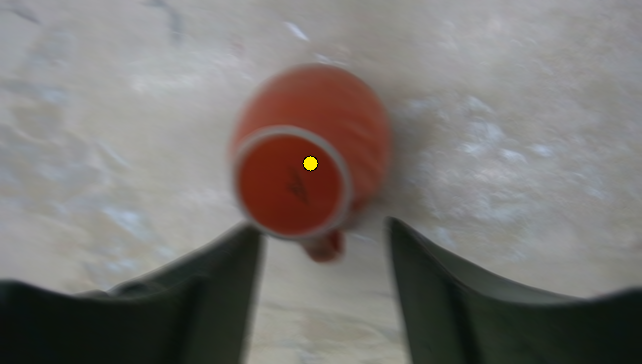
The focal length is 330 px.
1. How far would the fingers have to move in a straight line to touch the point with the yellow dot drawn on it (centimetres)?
5.7
